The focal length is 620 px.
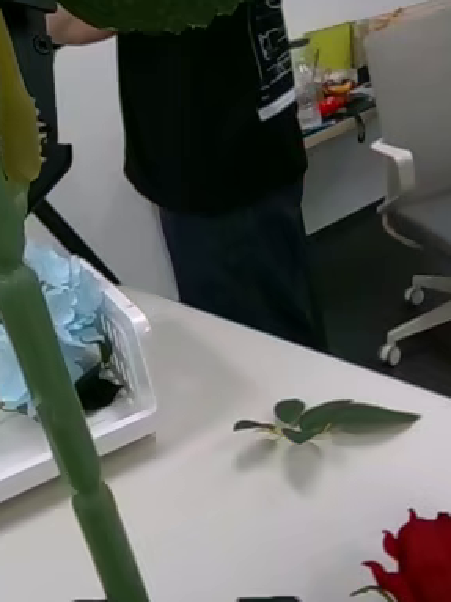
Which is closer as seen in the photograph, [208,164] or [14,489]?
[14,489]

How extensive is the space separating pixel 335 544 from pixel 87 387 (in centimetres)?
32.1

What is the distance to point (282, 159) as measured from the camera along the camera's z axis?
1.08 metres

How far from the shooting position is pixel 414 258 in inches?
101.48

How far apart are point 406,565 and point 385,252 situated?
246.4cm

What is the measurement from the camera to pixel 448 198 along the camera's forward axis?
184.0cm

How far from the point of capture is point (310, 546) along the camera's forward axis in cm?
43.6

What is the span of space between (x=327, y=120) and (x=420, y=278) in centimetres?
66.5

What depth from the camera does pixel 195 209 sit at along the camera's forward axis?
43.49 inches

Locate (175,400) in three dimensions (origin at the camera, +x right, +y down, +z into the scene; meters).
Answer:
(-0.053, 0.104, 0.647)

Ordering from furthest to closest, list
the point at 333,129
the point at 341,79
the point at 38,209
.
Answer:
the point at 341,79, the point at 333,129, the point at 38,209

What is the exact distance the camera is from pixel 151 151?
1109 millimetres

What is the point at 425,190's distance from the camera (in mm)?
1868

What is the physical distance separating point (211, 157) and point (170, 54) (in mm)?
179

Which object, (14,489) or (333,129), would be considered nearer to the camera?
(14,489)

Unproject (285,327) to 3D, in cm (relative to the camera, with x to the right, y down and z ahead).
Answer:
(11.2, 5.1, 119.6)

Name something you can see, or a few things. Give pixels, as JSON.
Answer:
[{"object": "green stem", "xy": [54, 404]}]

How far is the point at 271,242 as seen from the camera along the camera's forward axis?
1.12m
